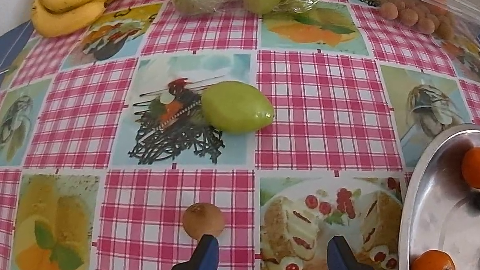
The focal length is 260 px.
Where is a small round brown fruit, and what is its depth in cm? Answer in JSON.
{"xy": [203, 220], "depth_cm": 15.3}
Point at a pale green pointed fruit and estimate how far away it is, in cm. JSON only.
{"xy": [236, 107], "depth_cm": 17.4}
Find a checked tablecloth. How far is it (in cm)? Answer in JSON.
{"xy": [307, 96], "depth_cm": 21.8}
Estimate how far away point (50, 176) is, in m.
0.176
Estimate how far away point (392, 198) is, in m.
0.189
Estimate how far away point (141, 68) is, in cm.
22.2
